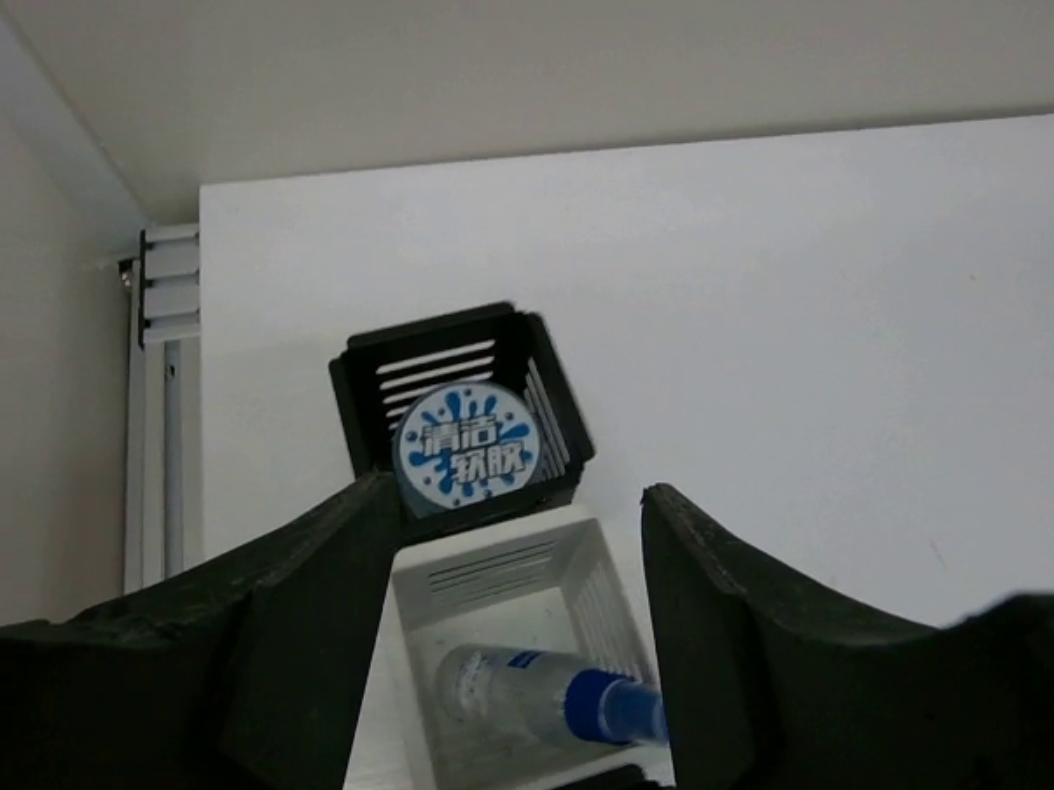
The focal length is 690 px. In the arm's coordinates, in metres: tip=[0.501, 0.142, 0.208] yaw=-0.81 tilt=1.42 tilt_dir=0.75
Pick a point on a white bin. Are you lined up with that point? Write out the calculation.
White bin: pixel (530, 582)
Going straight down, the gripper lands at: (493, 646)
Gap right in the image ≈ 0.016 m
Gap up in the image ≈ 0.033 m
Image right, in the arm's axes = (cos(yaw), sin(yaw)) = (cos(-0.81), sin(-0.81)) = (0.689, -0.724)
Image up, in the arm's axes = (-sin(yaw), cos(yaw)) = (0.724, 0.689)
Move = gap right · image right + gap up · image up = 0.016 · (0.689, -0.724) + 0.033 · (0.724, 0.689) = (0.035, 0.011) m
Target = tip + move = (0.501, 0.142) + (0.035, 0.011) = (0.536, 0.153) m
Distance to move = √(0.035² + 0.011²) = 0.037 m
Lined up (within 0.02 m)? 0.037 ≥ 0.02, so no
